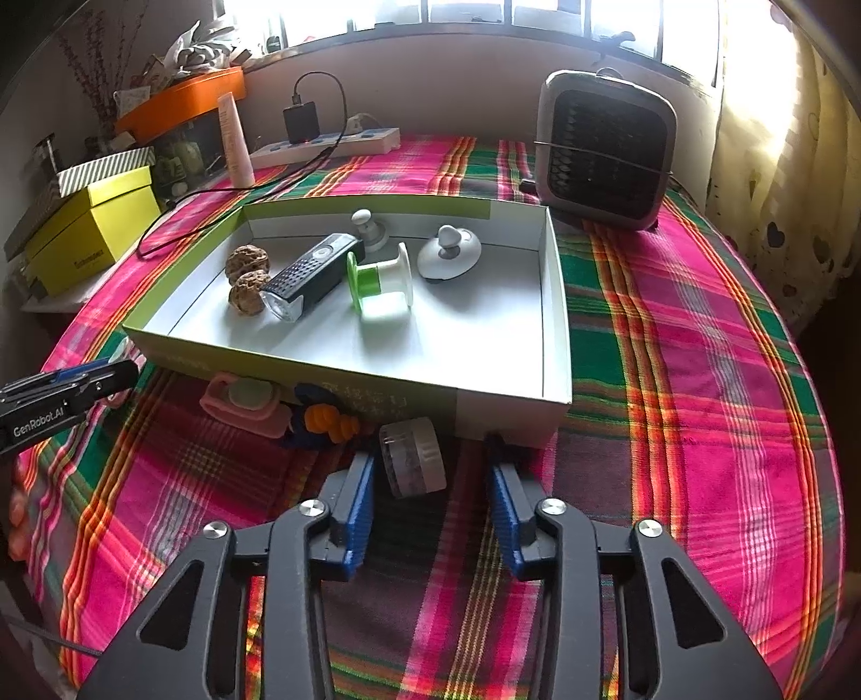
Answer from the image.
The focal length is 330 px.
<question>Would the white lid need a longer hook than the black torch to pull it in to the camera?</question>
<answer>no</answer>
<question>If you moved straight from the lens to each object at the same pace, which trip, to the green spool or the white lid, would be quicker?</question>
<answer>the white lid</answer>
